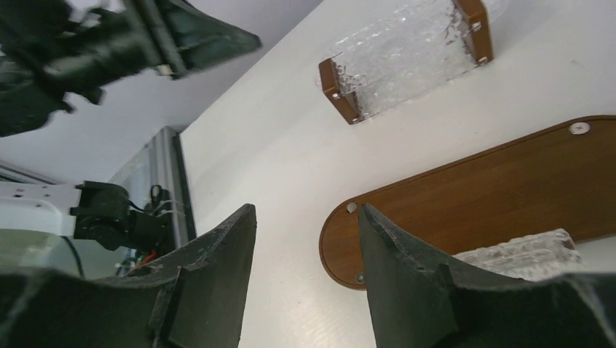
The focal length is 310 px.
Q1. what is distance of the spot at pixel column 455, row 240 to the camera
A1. approx. 27.6 centimetres

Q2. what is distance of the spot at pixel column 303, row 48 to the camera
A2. approx. 58.5 centimetres

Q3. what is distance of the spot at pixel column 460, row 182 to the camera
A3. approx. 29.6 centimetres

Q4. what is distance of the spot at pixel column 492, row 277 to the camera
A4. approx. 6.7 centimetres

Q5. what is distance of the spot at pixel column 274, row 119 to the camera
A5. approx. 54.1 centimetres

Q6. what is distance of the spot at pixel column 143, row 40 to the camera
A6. approx. 29.0 centimetres

